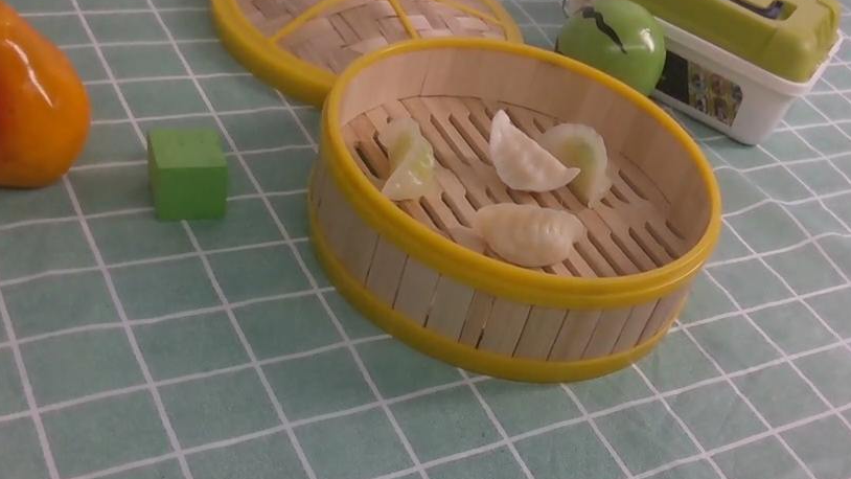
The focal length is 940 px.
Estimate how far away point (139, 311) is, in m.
0.451
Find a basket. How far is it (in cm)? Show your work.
Pixel: (560, 321)
Edge pixels: (321, 136), (690, 283)
Span in the image = sqrt((690 - 321)^2 + (283 - 136)^2) = 397 px
Actual span ≈ 19.9 cm
Depth = focal length * actual span / span in the image = 940 * 19.9 / 397 = 47.1 cm
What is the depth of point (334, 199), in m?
0.475
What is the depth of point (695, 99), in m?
0.681
